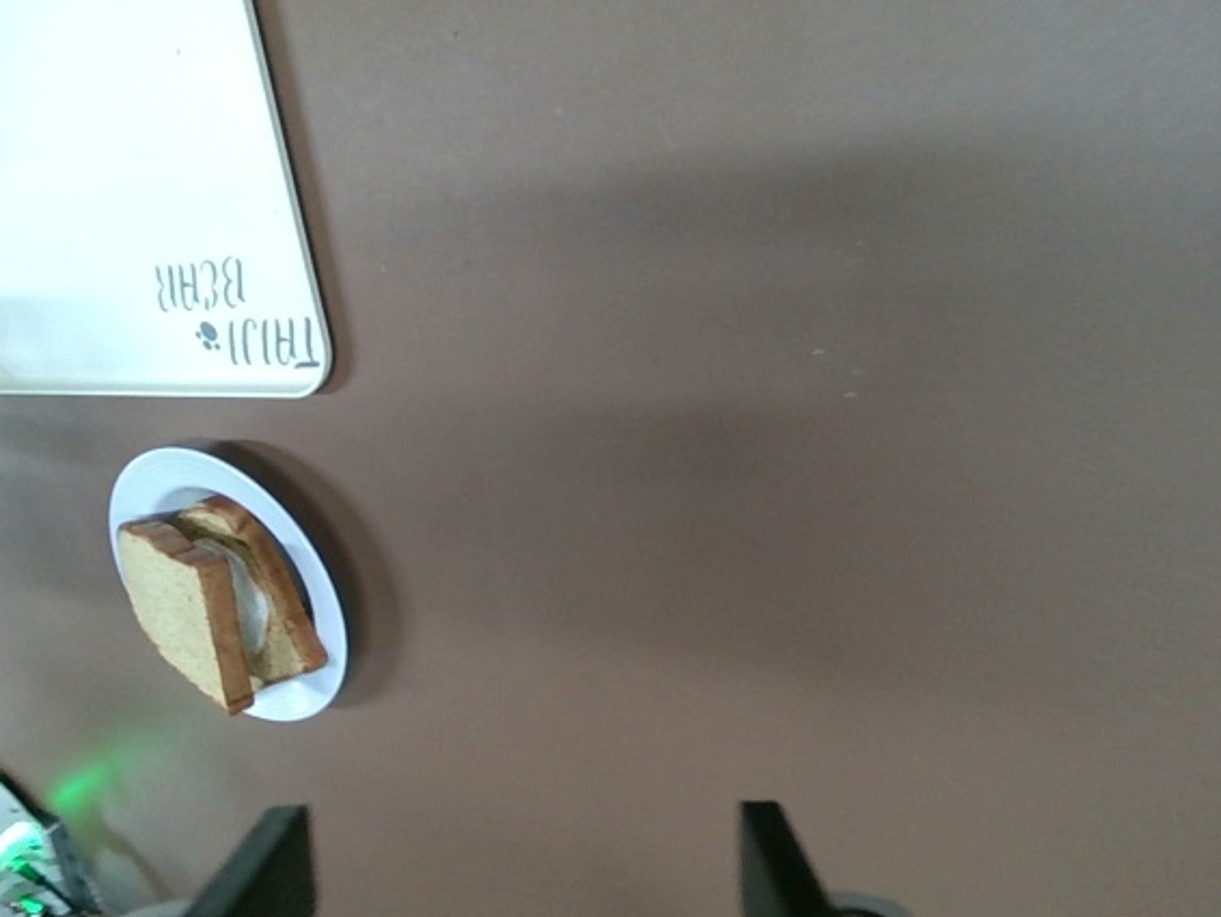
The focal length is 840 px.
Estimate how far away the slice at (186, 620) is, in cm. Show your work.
Physical size ≈ 11.4 cm
Edge pixels: (167, 526), (201, 688)
Size in the image = √((201 - 167)² + (688 - 526)²) = 166 px
Distance = focal length × physical size / size in the image = 840 × 11.4 / 166 = 57.7 cm
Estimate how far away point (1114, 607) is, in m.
0.369
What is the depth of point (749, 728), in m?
0.482
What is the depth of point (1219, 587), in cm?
34.8
